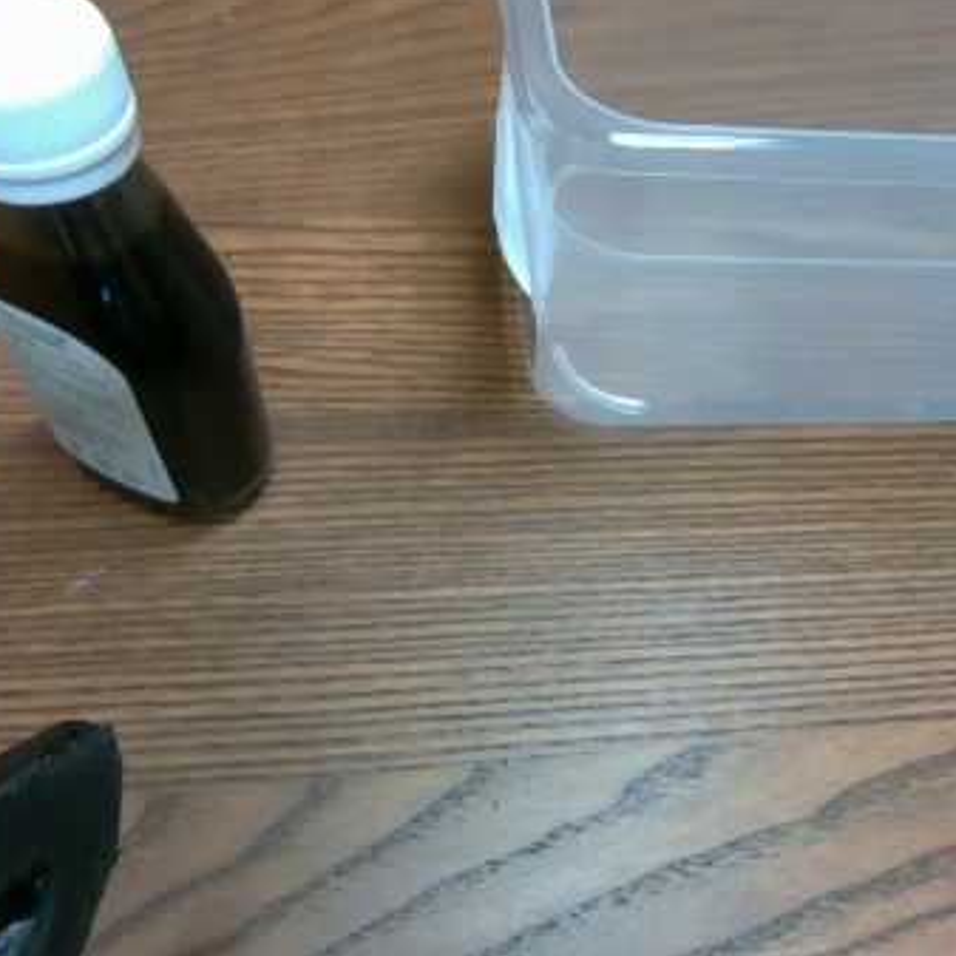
Looking down from my wrist, is the white cap off to my left? Reply YES or NO.
YES
Based on the wrist camera, what up or down move of the end effector aligns it with the white cap?
up by 6.6 cm
How much further along its pointing direction must the tool tip go to reach the level of the white cap?
about 7.1 cm
